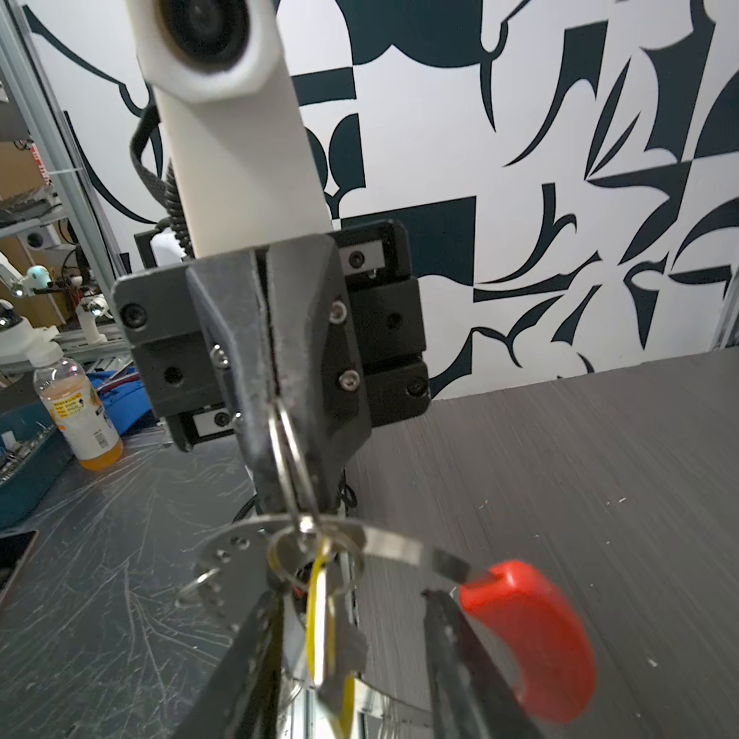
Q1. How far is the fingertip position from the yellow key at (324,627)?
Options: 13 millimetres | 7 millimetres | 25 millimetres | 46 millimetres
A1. 25 millimetres

